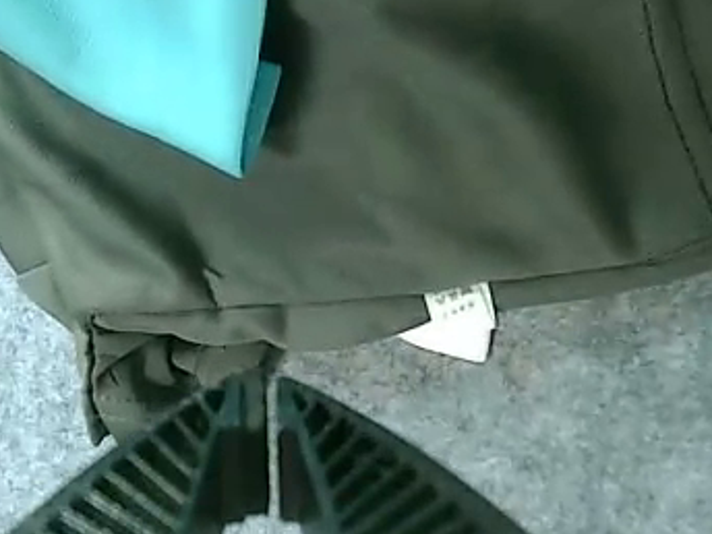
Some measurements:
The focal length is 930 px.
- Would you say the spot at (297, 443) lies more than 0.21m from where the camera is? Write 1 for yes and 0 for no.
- 0
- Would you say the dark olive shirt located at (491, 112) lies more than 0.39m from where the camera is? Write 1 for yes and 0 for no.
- 0
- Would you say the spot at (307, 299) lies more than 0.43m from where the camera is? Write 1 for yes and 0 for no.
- 0
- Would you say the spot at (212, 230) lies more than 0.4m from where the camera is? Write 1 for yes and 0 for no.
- 0
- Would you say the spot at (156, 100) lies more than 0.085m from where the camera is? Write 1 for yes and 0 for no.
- 1
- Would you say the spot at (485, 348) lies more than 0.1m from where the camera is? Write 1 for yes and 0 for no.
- 1
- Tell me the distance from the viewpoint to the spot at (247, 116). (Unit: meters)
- roughly 0.189m
